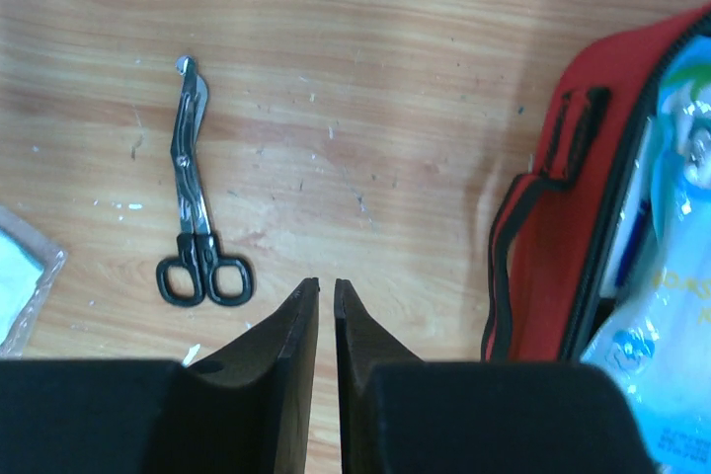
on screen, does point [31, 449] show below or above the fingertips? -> below
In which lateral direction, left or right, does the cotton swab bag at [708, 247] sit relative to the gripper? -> right
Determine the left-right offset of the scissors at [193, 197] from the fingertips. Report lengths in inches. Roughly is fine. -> 3 in to the left
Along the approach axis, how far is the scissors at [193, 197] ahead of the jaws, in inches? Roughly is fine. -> 4 in
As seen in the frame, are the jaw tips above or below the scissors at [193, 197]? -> below
